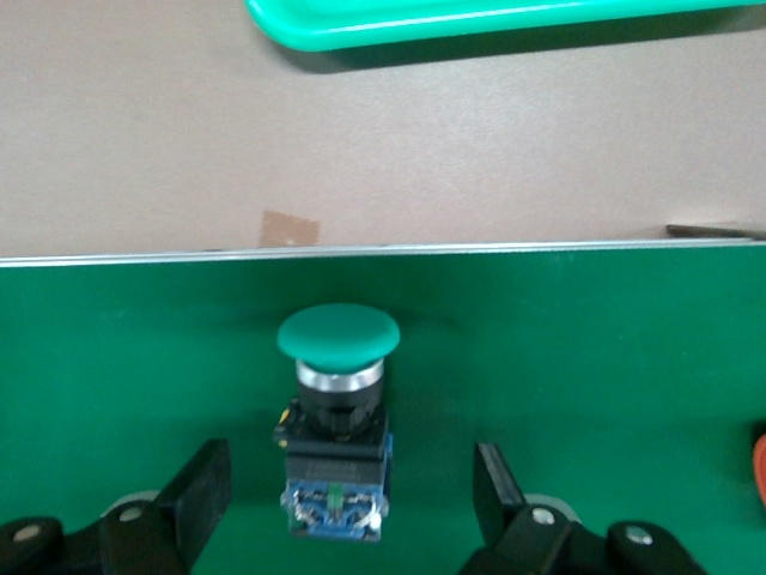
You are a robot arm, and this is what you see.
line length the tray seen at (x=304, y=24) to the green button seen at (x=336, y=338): 5.4 inches
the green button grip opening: 1.5 inches
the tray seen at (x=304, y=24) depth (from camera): 7.6 inches
